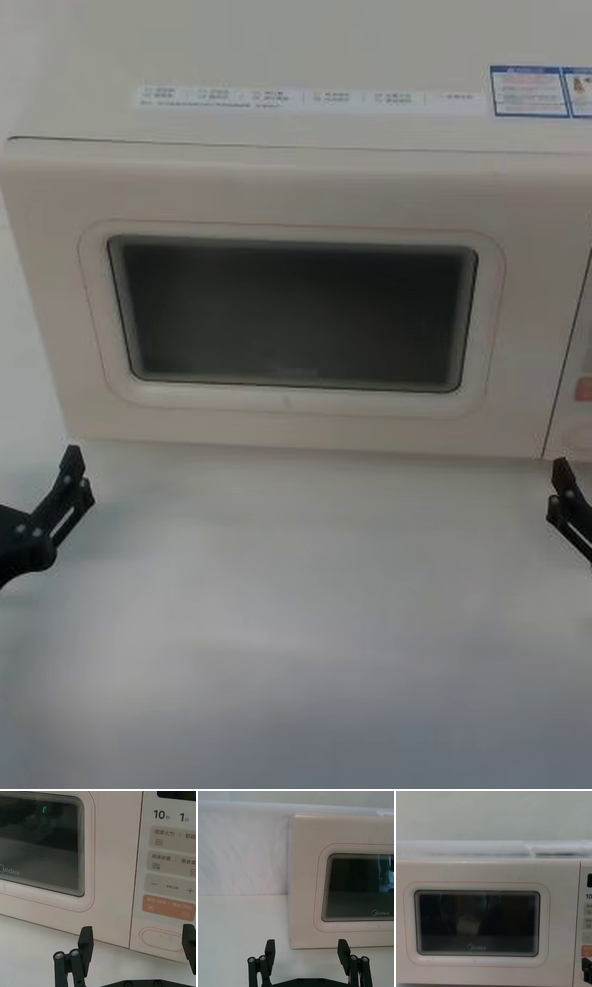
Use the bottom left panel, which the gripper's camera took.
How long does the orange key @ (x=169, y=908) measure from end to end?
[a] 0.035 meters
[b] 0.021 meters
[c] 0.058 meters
c
